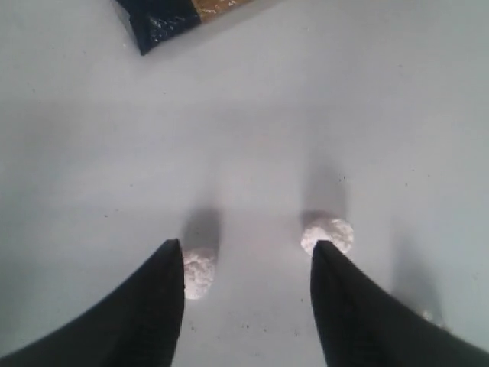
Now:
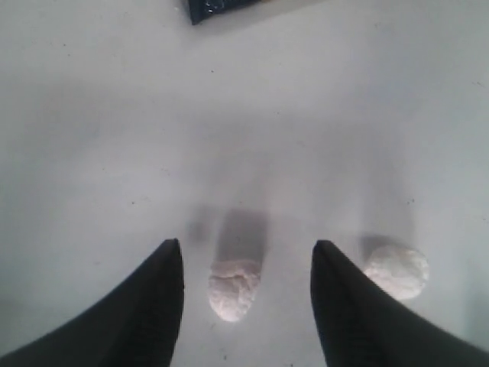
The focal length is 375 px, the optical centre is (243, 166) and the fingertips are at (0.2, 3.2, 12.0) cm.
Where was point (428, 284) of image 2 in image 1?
[353, 245]
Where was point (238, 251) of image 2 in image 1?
[196, 241]
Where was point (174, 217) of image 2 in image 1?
[143, 221]
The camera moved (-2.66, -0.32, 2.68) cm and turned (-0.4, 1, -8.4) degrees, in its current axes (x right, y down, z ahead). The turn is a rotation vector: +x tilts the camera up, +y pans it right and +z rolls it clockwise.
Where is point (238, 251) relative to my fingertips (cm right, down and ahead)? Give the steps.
Match in image 1: (196, 241)
Lens distortion: small
Corrected for the turn = (196, 241) rotated by (0.4, -1, 8.4) degrees = (179, 230)
Disparity in x = 179 - 238 = -59 px
Pixels from centre = 179 - 243 = -64 px
Depth = (focal length * move right - pixels from centre * move ahead) / disparity = (375 * (-2.66) - (-64) * 2.68) / (-59) = (-997.5 - (-171.52)) / (-59) = -825.98 / (-59) = 14.0 cm
Right of the camera = (x - centre x) * depth / focal length = (238 - 243) * 14.0 / 375 = -0.2 cm
Down from the camera = (y - centre y) * depth / focal length = (251 - 166) * 14.0 / 375 = 3.2 cm
Offset = (right, down, depth) - fingertips = (-0.2, 3.2, 14.0) - (0.2, 3.2, 12.0) = (-0.4, 0.0, 2.0) cm
If I closed now, would that point be between the fingertips? no
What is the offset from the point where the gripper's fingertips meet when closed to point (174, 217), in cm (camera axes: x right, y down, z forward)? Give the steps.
Match in image 1: (143, 221)
Lens distortion: small
Corrected for the turn = (143, 221) rotated by (0.4, -1, 8.4) degrees = (129, 203)
Disparity in x = 129 - 174 = -45 px
Pixels from centre = 129 - 243 = -114 px
Depth = (focal length * move right - pixels from centre * move ahead) / disparity = (375 * (-2.66) - (-114) * 2.68) / (-45) = (-997.5 - (-305.52)) / (-45) = -691.98 / (-45) = 15.4 cm
Right of the camera = (x - centre x) * depth / focal length = (174 - 243) * 15.4 / 375 = -2.8 cm
Down from the camera = (y - centre y) * depth / focal length = (217 - 166) * 15.4 / 375 = 2.1 cm
Offset = (right, down, depth) - fingertips = (-2.8, 2.1, 15.4) - (0.2, 3.2, 12.0) = (-3.0, -1.1, 3.4) cm
If I closed now, would that point be between the fingertips? no
